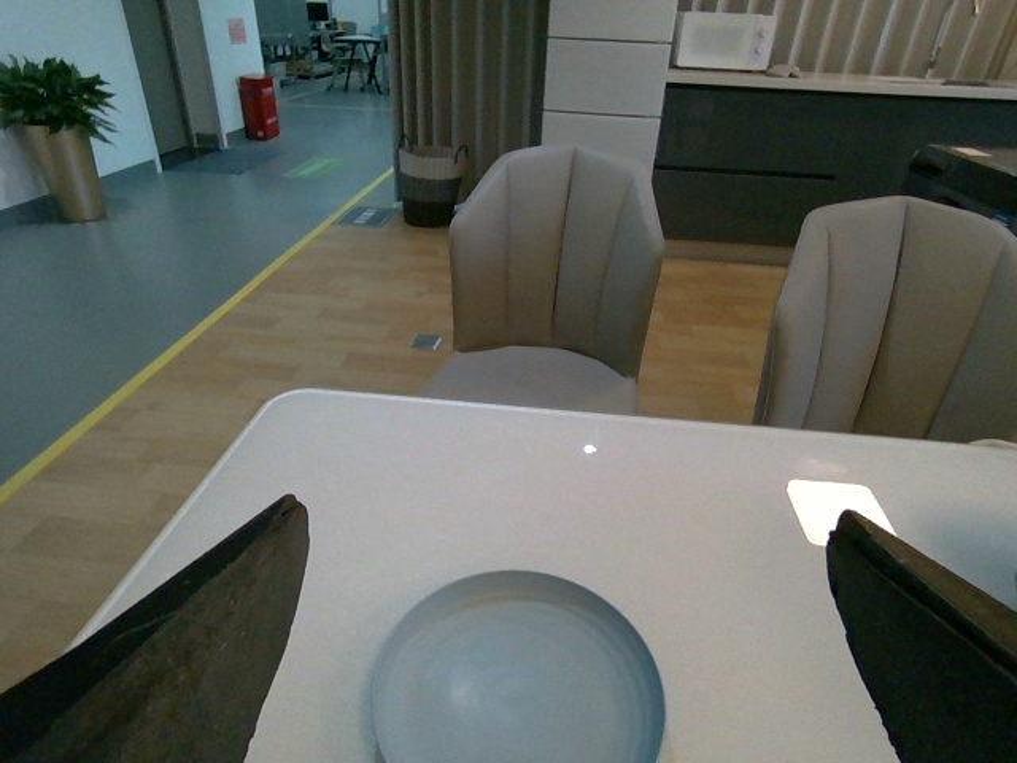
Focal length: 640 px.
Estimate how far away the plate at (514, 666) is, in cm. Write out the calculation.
True size ≈ 20.2 cm
Opposite edges: (377, 666), (655, 666)
Size in pixels = 655 - 377 = 278 px
Distance = focal length · true size / size in pixels = 640 · 20.2 / 278 = 46.5 cm
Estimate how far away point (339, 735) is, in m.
0.428
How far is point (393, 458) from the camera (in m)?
0.715
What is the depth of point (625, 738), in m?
0.421
